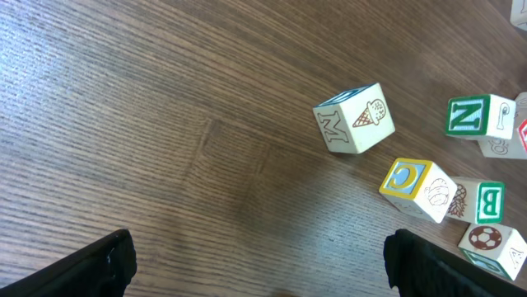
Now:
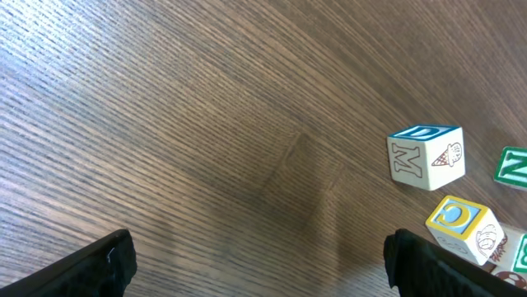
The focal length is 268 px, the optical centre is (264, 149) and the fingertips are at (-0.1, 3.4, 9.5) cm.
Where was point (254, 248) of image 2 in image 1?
[187, 245]
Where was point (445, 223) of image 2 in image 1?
[396, 186]
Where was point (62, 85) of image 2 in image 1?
out of view
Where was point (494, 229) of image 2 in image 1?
[444, 183]
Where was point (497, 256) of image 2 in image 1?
[461, 212]
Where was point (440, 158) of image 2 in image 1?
[361, 118]
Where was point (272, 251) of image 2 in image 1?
[208, 245]
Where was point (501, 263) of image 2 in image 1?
[466, 218]
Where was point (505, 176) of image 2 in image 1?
[454, 129]
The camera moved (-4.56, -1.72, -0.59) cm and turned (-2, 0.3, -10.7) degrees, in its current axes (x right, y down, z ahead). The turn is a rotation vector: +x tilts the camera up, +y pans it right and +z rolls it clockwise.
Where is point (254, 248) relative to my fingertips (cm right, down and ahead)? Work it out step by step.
In image 1: (187, 245)
Lens distortion: small
With the camera's turn undone = (187, 245) rotated by (2, -0.3, 10.7) degrees = (171, 219)
Shift in x = 171 - 254 = -83 px
Pixels from centre = 171 - 264 = -93 px
Depth = (focal length × move right - pixels from centre × move ahead) / shift = (268 × (-4.56) - (-93) × (-0.59)) / (-83) = (-1222.08 - 54.87) / (-83) = -1276.95 / (-83) = 15.4 cm
Right of the camera = (x - centre x) × depth / focal length = (254 - 264) × 15.4 / 268 = -0.6 cm
Down from the camera = (y - centre y) × depth / focal length = (248 - 149) × 15.4 / 268 = 5.7 cm
Offset = (right, down, depth) - fingertips = (-0.6, 5.7, 15.4) - (-0.1, 3.4, 9.5) = (-0.5, 2.3, 5.9) cm
Would the fingertips close on that exact spot? no
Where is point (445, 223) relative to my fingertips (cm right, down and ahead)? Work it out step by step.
In image 1: (396, 186)
Lens distortion: small
With the camera's turn undone = (396, 186) rotated by (2, -0.3, 10.7) degrees = (385, 200)
Shift in x = 385 - 445 = -60 px
Pixels from centre = 385 - 264 = 121 px
Depth = (focal length × move right - pixels from centre × move ahead) / shift = (268 × (-4.56) - 121 × (-0.59)) / (-60) = (-1222.08 - (-71.39)) / (-60) = -1150.69 / (-60) = 19.2 cm
Right of the camera ≈ 13.1 cm
Down from the camera ≈ 5.4 cm
Offset = (right, down, depth) - fingertips = (13.1, 5.4, 19.2) - (-0.1, 3.4, 9.5) = (13.2, 2.0, 9.7) cm
Would the fingertips close on that exact spot? no
